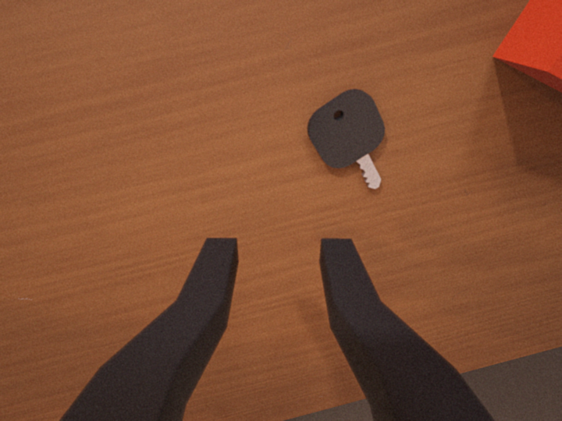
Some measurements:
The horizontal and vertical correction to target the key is 27 mm to the right and 27 mm up.
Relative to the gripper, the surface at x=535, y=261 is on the right.
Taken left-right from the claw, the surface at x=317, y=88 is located 14 mm to the right.
